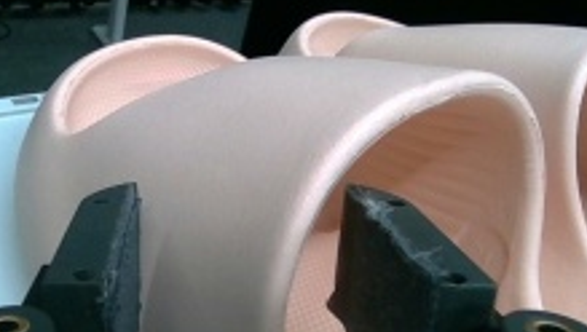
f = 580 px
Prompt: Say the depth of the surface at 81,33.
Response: 2.056 m

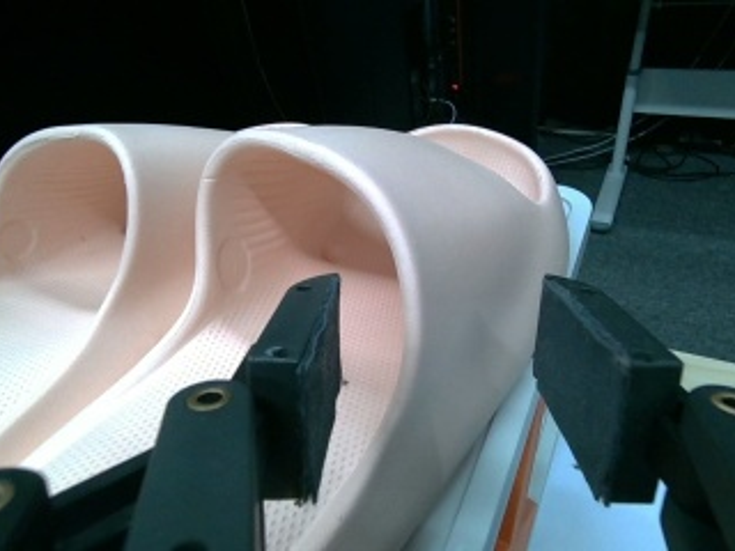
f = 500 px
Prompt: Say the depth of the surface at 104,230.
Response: 0.222 m

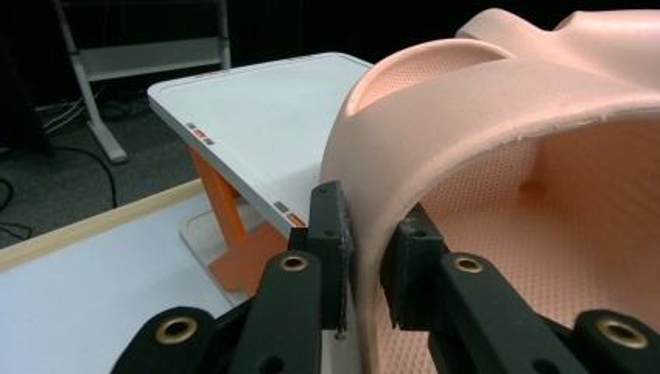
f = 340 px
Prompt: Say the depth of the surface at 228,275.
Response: 0.294 m

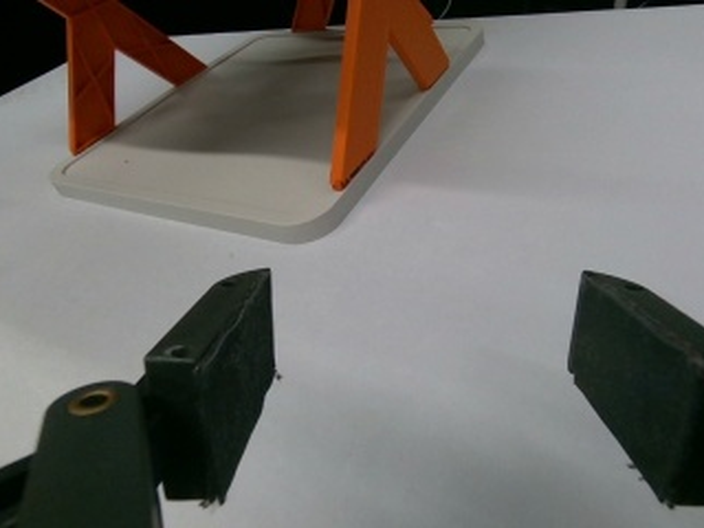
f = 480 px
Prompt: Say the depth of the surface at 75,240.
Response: 0.292 m

